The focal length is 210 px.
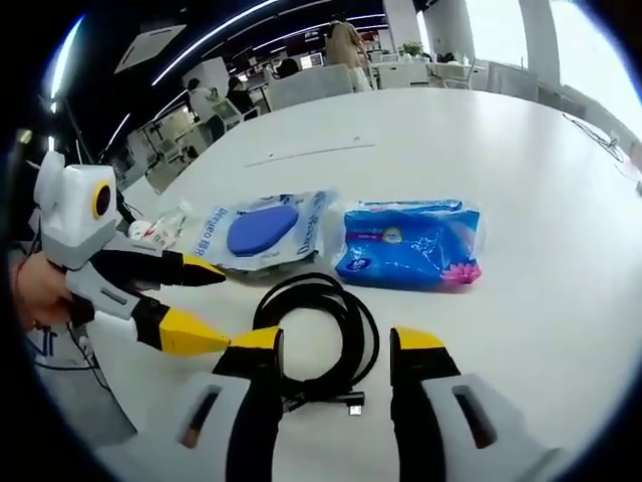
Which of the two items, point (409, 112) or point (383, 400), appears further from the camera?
point (409, 112)

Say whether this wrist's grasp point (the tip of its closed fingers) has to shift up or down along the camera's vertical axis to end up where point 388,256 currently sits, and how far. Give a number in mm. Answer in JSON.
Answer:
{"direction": "up", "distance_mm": 35}

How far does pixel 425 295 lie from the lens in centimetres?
16.3

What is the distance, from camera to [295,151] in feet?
1.427

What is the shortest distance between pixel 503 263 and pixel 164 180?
5084mm

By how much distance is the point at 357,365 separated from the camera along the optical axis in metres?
0.131

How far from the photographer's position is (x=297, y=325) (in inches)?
6.85

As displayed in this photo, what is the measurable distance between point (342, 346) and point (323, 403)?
0.050 metres

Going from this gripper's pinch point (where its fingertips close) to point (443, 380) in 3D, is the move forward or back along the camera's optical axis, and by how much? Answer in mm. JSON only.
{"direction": "back", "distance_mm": 75}

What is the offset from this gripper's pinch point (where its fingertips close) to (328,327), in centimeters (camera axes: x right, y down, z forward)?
(-1.5, 2.4, 3.9)

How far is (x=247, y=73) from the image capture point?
2.544 metres

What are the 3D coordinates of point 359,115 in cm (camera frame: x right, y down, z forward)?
(7.5, -32.5, 51.8)

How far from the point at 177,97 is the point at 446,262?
5.824 metres

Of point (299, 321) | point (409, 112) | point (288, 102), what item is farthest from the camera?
point (288, 102)

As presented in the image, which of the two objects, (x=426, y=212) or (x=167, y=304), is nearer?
(x=426, y=212)

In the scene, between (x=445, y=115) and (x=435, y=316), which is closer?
(x=435, y=316)

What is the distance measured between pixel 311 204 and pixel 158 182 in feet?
15.973

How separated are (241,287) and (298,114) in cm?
69.3

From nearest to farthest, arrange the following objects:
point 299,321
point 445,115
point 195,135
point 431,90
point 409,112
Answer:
point 299,321 → point 445,115 → point 409,112 → point 431,90 → point 195,135

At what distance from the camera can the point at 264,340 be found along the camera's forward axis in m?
0.086

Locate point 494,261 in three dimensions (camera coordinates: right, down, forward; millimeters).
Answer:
(158, 27, 162)

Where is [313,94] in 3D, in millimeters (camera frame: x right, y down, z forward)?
(-99, -724, 931)

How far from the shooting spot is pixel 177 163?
11.439 feet

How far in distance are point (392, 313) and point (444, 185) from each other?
0.612ft

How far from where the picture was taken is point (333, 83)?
2.911ft

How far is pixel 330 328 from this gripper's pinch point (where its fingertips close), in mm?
47

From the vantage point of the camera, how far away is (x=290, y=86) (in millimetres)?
922
